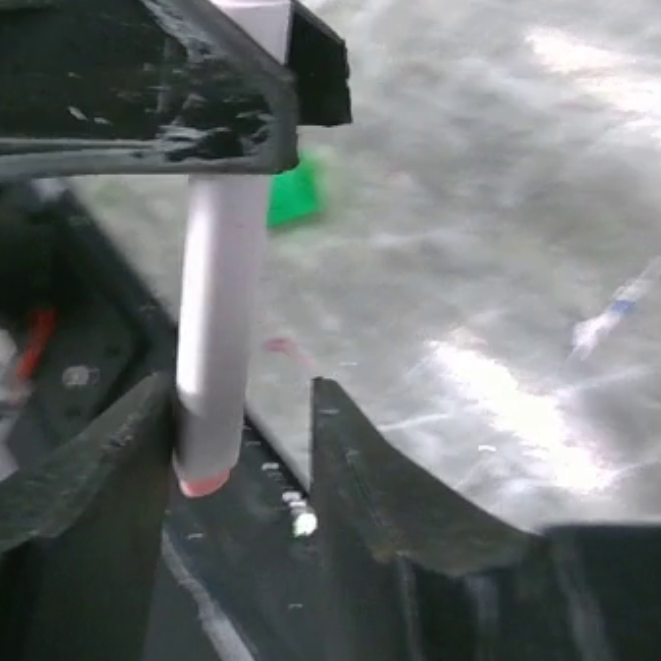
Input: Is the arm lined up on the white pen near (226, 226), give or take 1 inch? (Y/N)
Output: N
